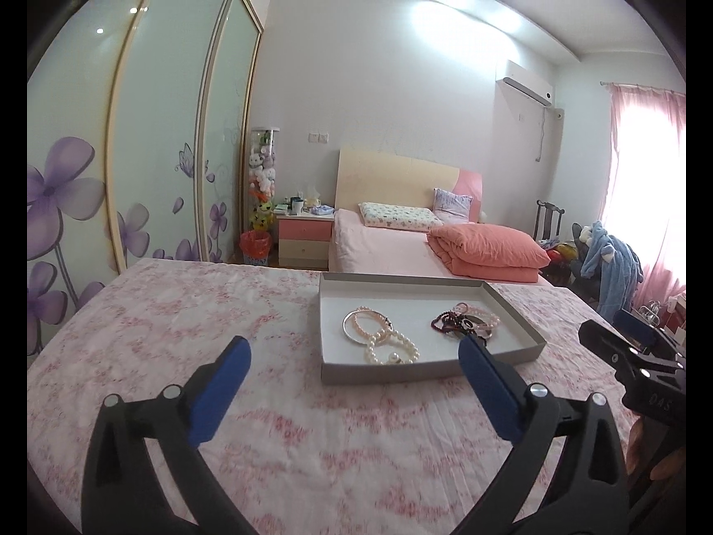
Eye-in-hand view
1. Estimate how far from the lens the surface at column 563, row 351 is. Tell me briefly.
0.318 metres, roughly.
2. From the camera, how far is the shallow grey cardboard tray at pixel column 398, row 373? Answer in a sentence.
The camera is 0.252 metres from the shallow grey cardboard tray at pixel column 398, row 373.
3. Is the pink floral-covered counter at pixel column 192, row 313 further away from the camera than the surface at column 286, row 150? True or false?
False.
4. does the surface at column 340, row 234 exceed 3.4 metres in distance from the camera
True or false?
False.
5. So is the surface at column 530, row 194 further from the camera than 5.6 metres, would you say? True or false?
False.
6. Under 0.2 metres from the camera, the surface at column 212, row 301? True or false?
False.
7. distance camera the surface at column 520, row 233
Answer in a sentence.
It's about 1.397 metres away.
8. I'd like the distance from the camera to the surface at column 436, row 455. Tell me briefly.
0.178 metres.
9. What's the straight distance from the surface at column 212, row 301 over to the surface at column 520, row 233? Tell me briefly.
About 1.694 metres apart.
